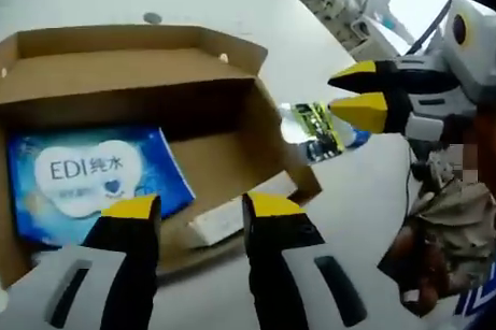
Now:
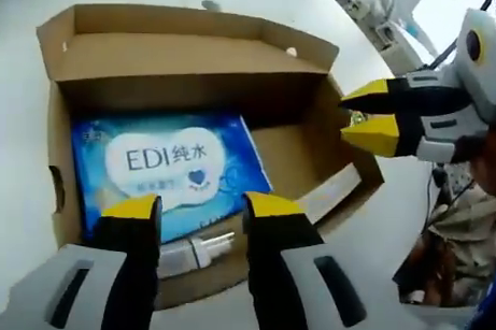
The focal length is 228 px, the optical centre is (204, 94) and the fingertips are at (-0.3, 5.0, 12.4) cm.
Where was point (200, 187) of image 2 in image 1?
[115, 196]
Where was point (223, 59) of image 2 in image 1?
[154, 72]
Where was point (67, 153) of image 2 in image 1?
[1, 165]
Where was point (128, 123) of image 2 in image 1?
[53, 138]
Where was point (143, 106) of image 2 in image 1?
[69, 123]
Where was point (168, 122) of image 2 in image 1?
[87, 136]
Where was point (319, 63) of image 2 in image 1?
[247, 68]
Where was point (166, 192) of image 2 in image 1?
[82, 200]
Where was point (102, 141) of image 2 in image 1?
[33, 154]
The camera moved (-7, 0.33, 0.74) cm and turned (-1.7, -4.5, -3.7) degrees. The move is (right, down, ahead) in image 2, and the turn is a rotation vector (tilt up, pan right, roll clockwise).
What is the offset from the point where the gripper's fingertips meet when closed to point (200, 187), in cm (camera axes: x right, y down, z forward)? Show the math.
In image 1: (115, 196)
Lens distortion: too large to triangulate
Estimated depth: about 18.7 cm
Right of the camera: about -0.3 cm
Down from the camera: about 8.1 cm
From the fingertips = (right, down, depth) - fingertips = (-0.3, 8.1, 18.7) - (-0.3, 5.0, 12.4) = (0.0, 3.1, 6.3) cm
Is that point where the fingertips would close? no
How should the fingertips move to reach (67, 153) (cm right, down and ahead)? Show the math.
In image 1: (1, 165)
Lens distortion: too large to triangulate
Estimated depth: about 13.4 cm
Right of the camera: about -9.5 cm
Down from the camera: about 4.1 cm
From the fingertips = (right, down, depth) - fingertips = (-9.5, 4.1, 13.4) - (-0.3, 5.0, 12.4) = (-9.2, -0.9, 1.0) cm
Is that point where the fingertips would close? no
